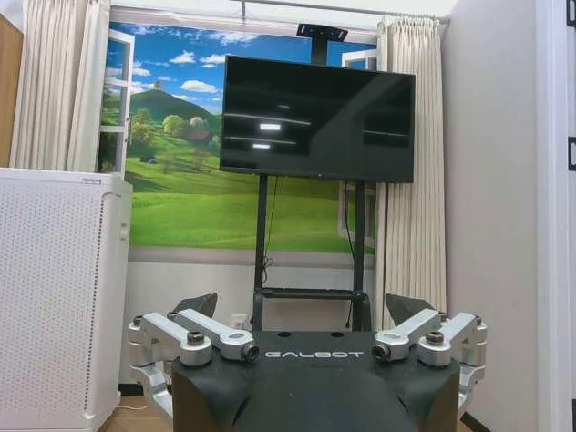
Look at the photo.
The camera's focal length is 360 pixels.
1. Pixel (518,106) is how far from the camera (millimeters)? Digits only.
1443
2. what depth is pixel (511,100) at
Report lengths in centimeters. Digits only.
147.8
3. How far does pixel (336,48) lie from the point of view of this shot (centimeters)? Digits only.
199.7
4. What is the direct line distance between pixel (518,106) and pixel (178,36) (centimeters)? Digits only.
170.0
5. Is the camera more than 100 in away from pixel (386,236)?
no
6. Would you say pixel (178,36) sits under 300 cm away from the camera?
yes
